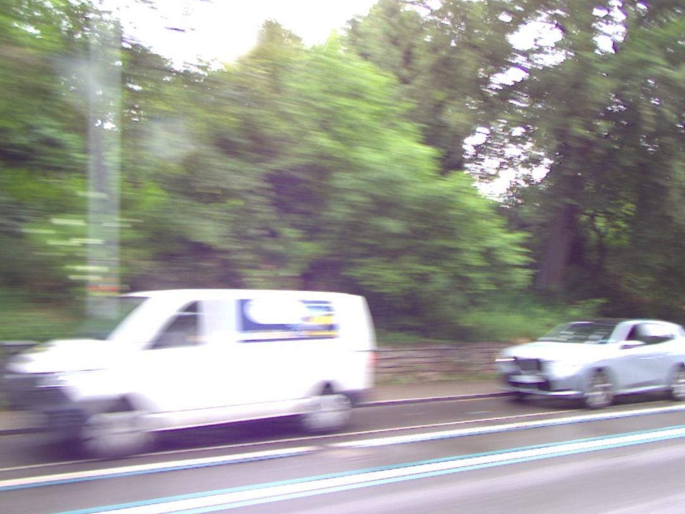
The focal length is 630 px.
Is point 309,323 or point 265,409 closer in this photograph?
point 265,409

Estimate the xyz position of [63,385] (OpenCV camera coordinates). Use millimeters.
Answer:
(-3119, 1370, 6656)

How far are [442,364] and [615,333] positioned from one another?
3978mm

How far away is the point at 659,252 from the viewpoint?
23.4 metres

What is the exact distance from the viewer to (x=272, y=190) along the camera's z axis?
14.6m

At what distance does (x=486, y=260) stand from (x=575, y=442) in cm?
887

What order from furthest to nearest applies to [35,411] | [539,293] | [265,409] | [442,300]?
[539,293]
[442,300]
[265,409]
[35,411]

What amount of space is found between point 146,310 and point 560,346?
318 inches

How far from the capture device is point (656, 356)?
529 inches

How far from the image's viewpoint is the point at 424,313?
56.3ft

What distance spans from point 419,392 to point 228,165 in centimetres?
585

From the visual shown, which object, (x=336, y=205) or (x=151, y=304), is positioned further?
(x=336, y=205)

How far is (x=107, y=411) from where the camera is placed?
676cm

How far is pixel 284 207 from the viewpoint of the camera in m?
15.0

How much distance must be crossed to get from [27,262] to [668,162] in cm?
1584

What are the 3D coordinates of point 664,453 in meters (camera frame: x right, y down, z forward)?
(3.67, 2.17, 7.47)

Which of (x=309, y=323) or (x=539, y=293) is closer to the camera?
(x=309, y=323)

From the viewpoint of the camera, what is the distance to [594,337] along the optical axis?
12.7 metres

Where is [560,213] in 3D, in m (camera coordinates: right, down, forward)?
(7.37, -1.41, 22.53)

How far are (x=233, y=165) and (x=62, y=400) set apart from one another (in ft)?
28.2

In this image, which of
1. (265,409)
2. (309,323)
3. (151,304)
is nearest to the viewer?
(151,304)

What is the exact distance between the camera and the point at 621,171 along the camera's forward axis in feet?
81.0

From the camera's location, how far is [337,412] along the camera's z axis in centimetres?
906
